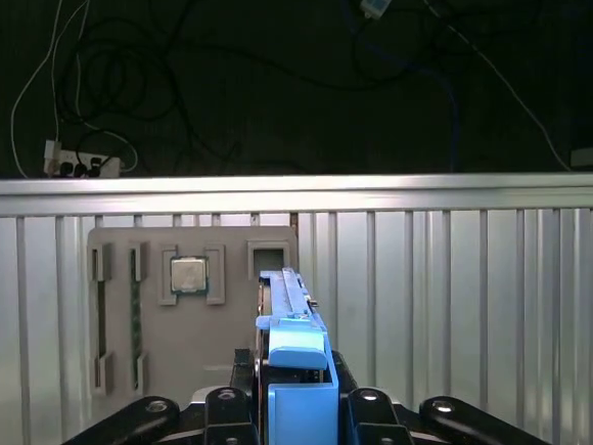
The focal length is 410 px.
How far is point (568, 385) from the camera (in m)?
0.431
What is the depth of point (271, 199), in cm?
41.7
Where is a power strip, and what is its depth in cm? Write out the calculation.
Position in the image: (56, 158)
Opposite edges: (44, 157), (121, 165)
Size in pixels = √((121 − 44)² + (165 − 157)²) = 77 px
Real size ≈ 22.5 cm
Depth = focal length × real size / size in pixels = 410 × 22.5 / 77 = 119.8 cm
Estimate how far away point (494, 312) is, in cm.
42.7
